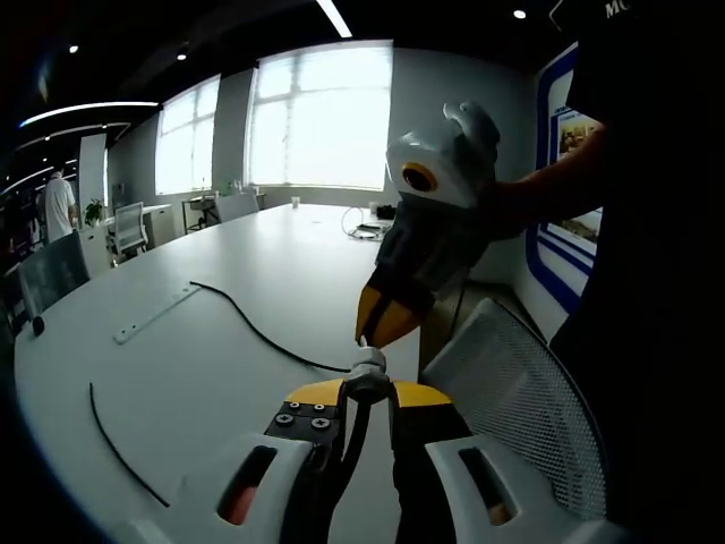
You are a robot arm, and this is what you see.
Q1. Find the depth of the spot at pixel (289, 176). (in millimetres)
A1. 2585

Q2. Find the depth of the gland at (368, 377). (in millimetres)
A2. 107

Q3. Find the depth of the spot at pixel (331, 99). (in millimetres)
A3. 2137

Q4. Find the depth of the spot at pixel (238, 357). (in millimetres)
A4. 347

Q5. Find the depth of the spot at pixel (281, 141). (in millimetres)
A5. 2434

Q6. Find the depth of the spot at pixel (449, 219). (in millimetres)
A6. 182

